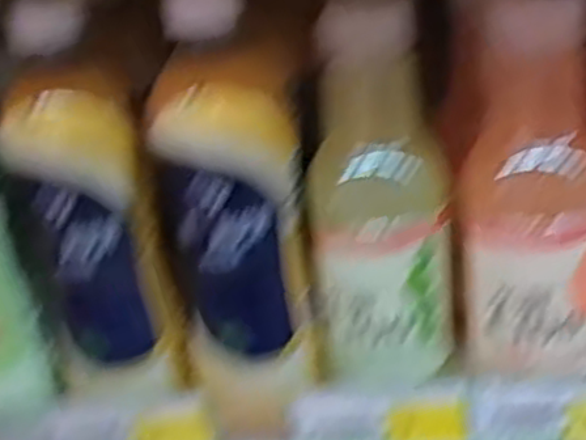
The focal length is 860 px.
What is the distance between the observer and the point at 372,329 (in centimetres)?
40.6

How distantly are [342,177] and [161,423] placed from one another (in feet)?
0.48

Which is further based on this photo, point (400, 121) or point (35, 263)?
point (35, 263)

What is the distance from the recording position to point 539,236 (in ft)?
1.25

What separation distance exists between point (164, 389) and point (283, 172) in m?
0.12

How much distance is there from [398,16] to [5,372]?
9.59 inches

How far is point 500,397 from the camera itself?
0.39m

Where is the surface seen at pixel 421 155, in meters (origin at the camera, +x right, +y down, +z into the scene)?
(0.059, -0.029, 0.393)

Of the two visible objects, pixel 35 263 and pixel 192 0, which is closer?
pixel 192 0

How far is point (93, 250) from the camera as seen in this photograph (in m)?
0.39

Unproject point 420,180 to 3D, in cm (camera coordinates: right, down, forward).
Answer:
(5.8, -1.8, 39.2)

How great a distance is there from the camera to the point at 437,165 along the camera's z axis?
15.64 inches

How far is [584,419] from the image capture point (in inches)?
15.18

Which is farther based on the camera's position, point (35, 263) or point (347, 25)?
point (35, 263)

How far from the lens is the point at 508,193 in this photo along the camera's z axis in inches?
15.20

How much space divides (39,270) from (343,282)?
0.15 meters

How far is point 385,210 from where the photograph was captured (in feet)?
1.30

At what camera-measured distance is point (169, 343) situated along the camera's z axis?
420 mm

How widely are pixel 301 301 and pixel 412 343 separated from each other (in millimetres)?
57

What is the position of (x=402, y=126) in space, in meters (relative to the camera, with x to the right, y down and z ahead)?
(0.049, -0.042, 0.388)

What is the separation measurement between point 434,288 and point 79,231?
166mm
